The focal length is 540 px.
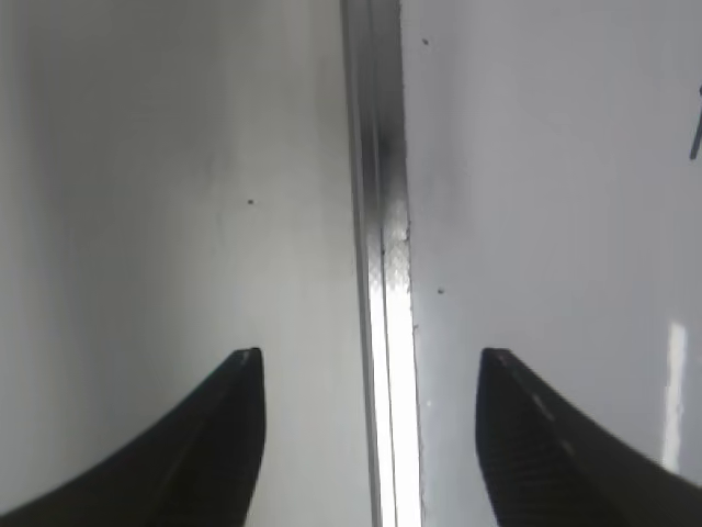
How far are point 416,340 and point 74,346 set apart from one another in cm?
13.1

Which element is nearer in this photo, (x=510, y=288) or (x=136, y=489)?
(x=136, y=489)

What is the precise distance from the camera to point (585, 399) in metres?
0.225

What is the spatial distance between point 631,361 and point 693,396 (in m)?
0.034

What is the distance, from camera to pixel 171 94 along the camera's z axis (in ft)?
0.639

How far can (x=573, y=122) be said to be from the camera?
0.672 ft

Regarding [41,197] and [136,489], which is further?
[41,197]

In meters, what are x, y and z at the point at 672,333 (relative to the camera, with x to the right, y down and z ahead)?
(0.132, 0.036, 0.224)

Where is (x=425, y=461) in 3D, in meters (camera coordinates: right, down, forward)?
(0.030, 0.089, 0.224)

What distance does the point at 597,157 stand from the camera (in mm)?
208

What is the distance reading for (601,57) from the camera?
0.661 ft

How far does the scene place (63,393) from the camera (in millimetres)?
209

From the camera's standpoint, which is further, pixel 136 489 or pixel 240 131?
pixel 240 131

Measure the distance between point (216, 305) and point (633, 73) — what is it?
0.181m

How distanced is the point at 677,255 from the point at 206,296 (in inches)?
7.36

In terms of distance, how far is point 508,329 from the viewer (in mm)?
217

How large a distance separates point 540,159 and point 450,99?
0.137ft

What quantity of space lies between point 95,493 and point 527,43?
0.633 ft

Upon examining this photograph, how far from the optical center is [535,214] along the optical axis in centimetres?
21.0

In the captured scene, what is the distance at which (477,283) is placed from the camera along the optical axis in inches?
8.36

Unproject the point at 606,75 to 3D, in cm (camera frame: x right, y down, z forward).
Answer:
(9.5, -6.3, 20.3)
